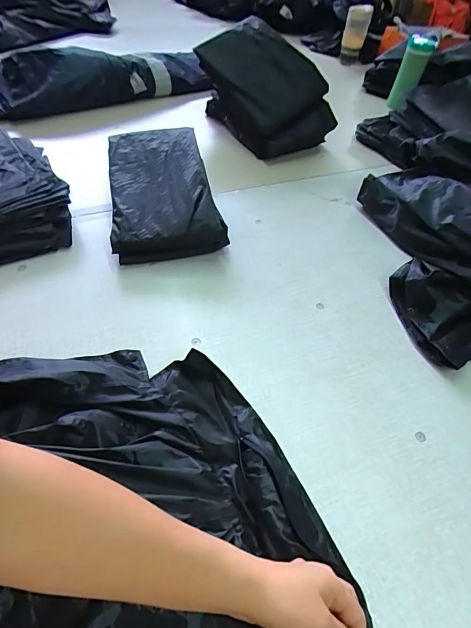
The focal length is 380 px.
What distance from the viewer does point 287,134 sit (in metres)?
0.92

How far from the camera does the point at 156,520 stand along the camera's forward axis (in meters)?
0.28

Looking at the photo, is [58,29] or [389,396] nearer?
[389,396]

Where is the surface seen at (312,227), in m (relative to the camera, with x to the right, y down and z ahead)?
(0.160, -0.180, 0.798)

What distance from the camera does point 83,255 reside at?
2.162 ft

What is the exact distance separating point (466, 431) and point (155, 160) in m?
0.69

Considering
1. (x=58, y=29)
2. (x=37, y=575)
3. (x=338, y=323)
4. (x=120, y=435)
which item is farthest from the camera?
(x=58, y=29)

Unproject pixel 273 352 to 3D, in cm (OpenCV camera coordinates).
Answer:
(5.7, 5.7, 57.2)

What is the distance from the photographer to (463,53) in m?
1.21

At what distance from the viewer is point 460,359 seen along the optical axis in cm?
58.5

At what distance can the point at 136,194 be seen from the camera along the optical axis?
0.69 metres

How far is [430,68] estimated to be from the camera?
1164mm

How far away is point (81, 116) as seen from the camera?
3.152ft

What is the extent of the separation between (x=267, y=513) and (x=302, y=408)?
0.500 ft

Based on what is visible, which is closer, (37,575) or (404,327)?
(37,575)

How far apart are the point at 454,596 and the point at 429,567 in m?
0.03

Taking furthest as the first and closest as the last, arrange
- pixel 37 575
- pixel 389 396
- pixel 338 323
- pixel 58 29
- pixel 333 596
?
pixel 58 29 > pixel 338 323 > pixel 389 396 > pixel 333 596 > pixel 37 575

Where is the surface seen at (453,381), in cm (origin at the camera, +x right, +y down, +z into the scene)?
(32.4, 10.1, 56.9)

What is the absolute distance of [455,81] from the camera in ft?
3.73

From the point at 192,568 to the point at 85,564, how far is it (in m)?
0.08

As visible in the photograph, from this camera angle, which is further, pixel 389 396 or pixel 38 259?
pixel 38 259

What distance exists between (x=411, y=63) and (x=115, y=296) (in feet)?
3.79

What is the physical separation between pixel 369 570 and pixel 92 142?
942 millimetres
